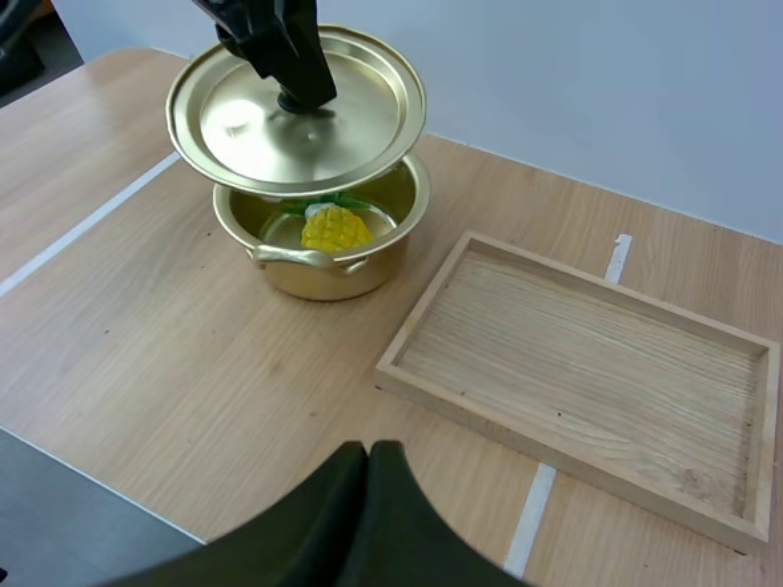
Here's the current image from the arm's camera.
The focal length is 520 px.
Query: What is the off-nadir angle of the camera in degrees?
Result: 40°.
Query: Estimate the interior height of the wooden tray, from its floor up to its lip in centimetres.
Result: 1.6 centimeters.
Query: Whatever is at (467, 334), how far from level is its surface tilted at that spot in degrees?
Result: 0°.
